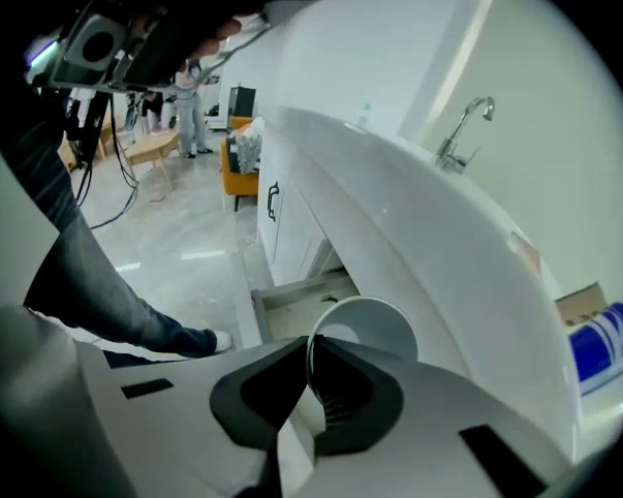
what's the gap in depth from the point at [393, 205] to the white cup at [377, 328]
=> 29 mm
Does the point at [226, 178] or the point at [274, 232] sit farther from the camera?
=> The point at [226, 178]
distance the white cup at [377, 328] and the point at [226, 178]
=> 1184 mm
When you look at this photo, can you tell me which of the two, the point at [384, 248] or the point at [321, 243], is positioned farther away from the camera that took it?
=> The point at [321, 243]
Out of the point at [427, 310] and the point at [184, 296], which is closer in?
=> The point at [427, 310]
